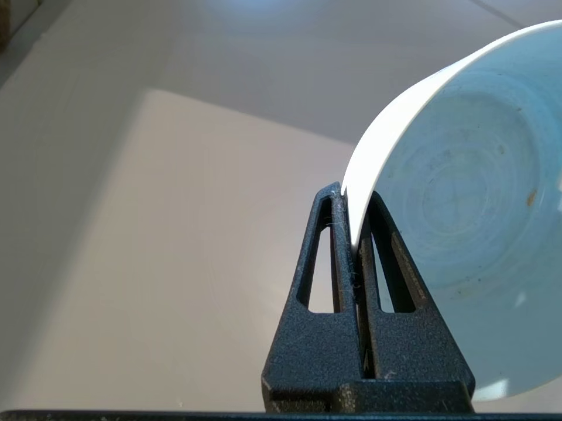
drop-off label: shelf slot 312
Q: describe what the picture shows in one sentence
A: A black two-fingered gripper pinches the rim of a round container, white outside and pale blue inside, above a plain light surface with shadows across it.
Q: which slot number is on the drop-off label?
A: The drop-off label says slot 312.
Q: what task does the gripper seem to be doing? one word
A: grasping
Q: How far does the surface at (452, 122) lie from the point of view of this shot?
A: 0.145 m.
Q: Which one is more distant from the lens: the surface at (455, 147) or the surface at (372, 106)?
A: The surface at (372, 106).
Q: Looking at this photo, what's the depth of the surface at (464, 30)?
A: 0.327 m.
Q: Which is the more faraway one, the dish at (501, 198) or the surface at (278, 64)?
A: The surface at (278, 64).
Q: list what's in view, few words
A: black gripper, white and pale blue container, pale surface
